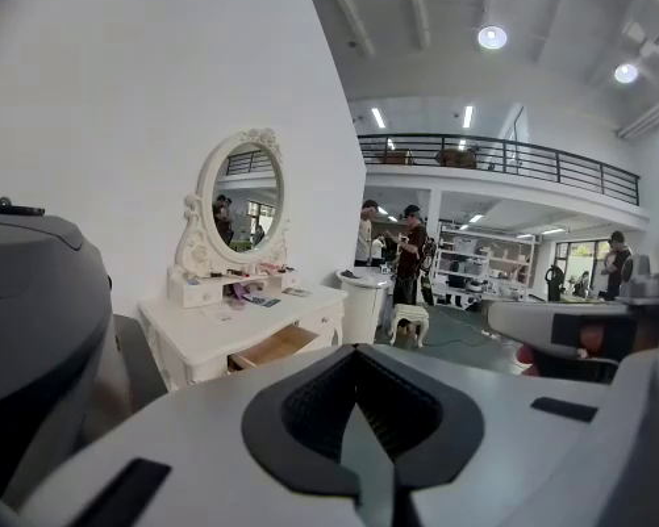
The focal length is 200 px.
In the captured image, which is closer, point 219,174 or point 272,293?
point 219,174

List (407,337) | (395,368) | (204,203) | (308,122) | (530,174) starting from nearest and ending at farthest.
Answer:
(395,368) → (204,203) → (308,122) → (407,337) → (530,174)

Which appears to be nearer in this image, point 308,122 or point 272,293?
point 272,293

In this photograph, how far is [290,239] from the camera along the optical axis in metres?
1.30

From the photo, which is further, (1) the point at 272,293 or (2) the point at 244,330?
(1) the point at 272,293

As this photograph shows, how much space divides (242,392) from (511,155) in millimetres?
5180

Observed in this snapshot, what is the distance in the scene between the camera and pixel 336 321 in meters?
1.15

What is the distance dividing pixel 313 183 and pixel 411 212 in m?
1.44

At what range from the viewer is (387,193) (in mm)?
4346

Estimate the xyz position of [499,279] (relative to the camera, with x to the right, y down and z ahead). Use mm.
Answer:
(3429, 376, 3208)

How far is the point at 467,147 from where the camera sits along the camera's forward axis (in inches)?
130.73

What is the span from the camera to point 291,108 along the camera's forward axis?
1.03 m

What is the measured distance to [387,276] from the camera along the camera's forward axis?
202.6 centimetres

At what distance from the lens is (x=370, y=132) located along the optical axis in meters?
4.72

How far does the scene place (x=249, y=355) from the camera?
0.69m

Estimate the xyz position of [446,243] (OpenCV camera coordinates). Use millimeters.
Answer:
(2342, -381, 3557)

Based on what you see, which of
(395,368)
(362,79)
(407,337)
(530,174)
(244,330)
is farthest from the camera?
(362,79)

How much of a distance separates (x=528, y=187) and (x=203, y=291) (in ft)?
16.09

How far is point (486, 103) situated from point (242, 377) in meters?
5.79

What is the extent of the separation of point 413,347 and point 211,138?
2.50 m

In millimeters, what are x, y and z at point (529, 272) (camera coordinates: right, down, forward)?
(3999, 256, 2864)

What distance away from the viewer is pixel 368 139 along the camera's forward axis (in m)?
4.28

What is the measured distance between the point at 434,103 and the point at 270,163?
4842mm
